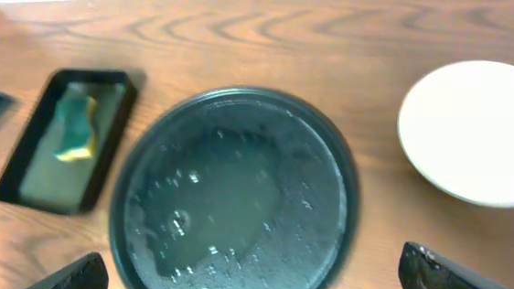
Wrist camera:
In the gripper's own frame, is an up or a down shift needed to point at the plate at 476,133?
The gripper should go down.
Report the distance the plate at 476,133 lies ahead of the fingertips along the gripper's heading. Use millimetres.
Something like 292 mm.
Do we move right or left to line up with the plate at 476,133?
That's right.
